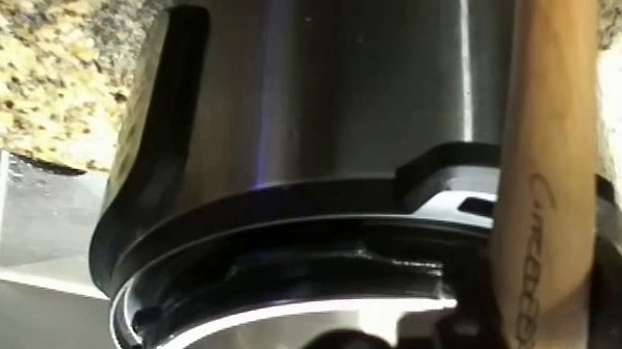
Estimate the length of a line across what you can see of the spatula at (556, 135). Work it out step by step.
True span ≈ 2.0 cm
Edges: (504, 134), (599, 137)
Apparent span = √((599 − 504)² + (137 − 134)²) = 95 px
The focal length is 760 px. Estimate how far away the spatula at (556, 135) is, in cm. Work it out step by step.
Distance from the camera = focal length × true span ÷ apparent span = 760 × 2.0 ÷ 95 = 16.0 cm
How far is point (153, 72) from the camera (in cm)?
31.9
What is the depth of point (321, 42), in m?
0.299
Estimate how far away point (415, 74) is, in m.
0.291
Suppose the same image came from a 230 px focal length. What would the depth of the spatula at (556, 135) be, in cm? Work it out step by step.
Distance from the camera = focal length × true span ÷ apparent span = 230 × 2.0 ÷ 95 = 4.8 cm
